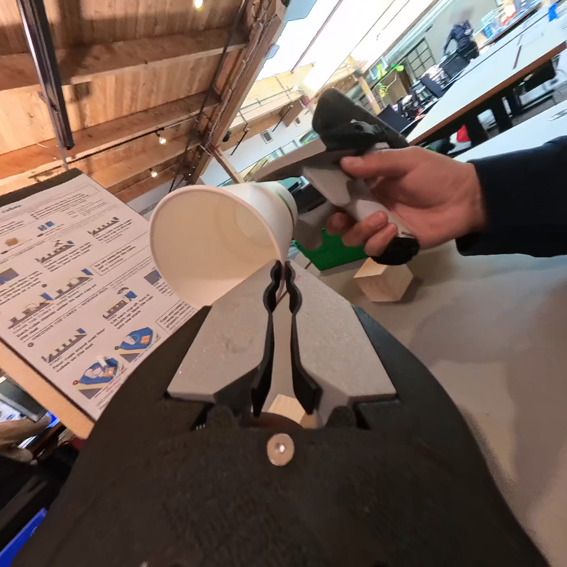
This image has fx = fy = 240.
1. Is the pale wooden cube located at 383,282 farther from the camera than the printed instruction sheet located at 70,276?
nope
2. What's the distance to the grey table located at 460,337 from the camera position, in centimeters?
Maybe 23.0 centimeters.
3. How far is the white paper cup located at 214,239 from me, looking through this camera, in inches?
6.5 inches from the camera.
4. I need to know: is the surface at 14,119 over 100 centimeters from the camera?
yep
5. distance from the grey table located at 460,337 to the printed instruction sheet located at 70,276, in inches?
Roughly 22.1 inches.
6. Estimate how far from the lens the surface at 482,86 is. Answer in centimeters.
That's 140.9 centimeters.
